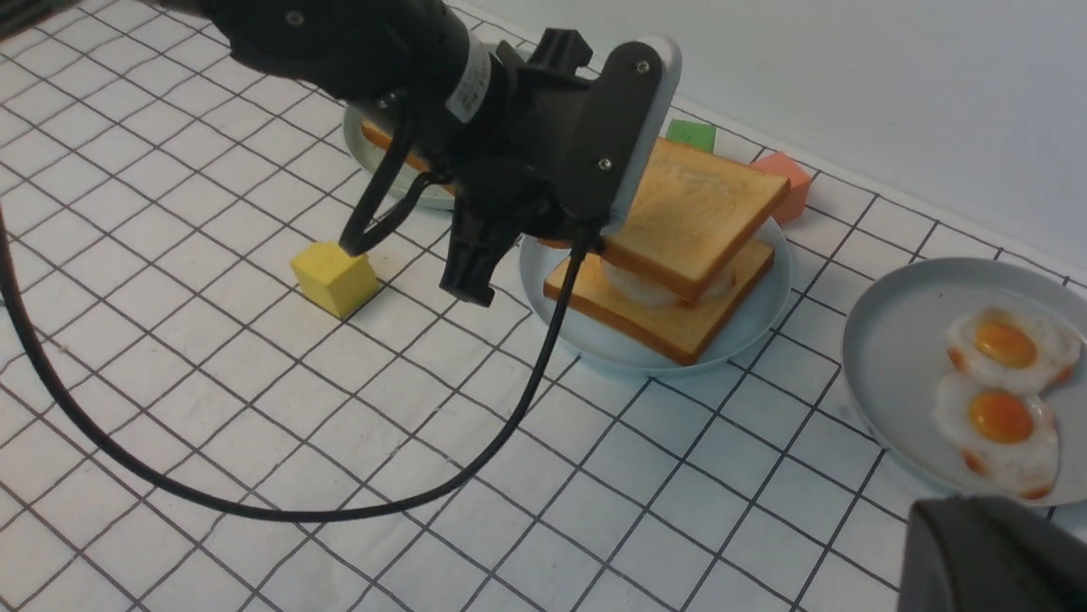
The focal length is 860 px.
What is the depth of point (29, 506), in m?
0.49
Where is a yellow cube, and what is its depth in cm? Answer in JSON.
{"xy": [337, 280], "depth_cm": 55.7}
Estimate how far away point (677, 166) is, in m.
0.53
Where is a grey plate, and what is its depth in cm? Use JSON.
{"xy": [905, 313], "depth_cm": 58.9}
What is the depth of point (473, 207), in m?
0.41
